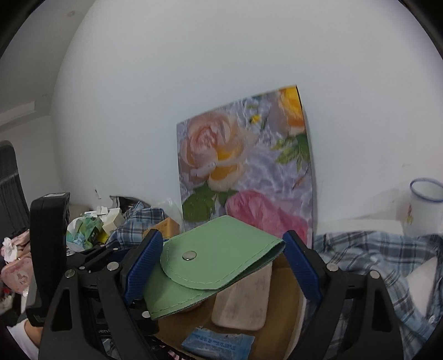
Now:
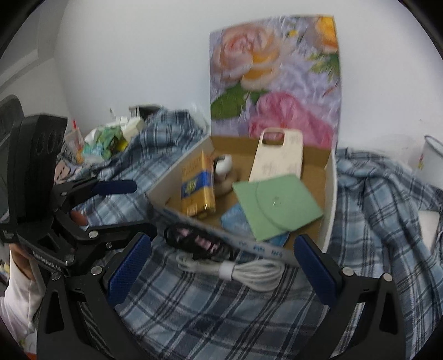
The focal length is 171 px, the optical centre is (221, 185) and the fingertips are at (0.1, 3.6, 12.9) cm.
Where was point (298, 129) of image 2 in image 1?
[270, 229]
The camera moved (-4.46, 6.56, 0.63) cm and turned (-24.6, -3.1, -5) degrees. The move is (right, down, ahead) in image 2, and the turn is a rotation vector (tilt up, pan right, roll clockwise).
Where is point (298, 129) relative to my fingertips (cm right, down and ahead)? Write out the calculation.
In image 1: (270, 229)
Lens distortion: too large to triangulate
Depth by eye: about 28.6 cm
Right of the camera: about 14.6 cm
Down from the camera: about -10.6 cm
Offset = (right, down, depth) - fingertips = (14.6, -10.6, 28.6) - (0.1, 3.6, 12.9) = (14.5, -14.2, 15.7) cm
If I closed now, would that point be between the fingertips? no
